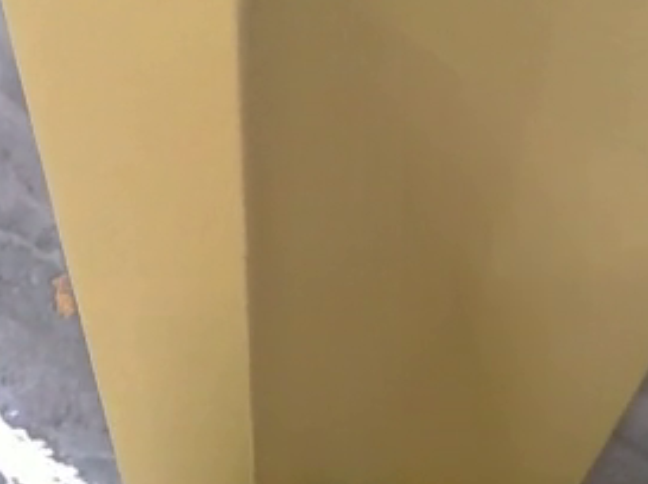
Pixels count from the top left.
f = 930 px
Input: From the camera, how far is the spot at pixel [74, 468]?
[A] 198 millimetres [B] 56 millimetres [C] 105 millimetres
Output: C
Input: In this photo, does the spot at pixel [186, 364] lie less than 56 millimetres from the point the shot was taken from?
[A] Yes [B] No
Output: B
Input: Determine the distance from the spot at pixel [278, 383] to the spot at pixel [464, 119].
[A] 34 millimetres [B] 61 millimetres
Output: A
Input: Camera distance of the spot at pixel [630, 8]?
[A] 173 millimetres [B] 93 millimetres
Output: B
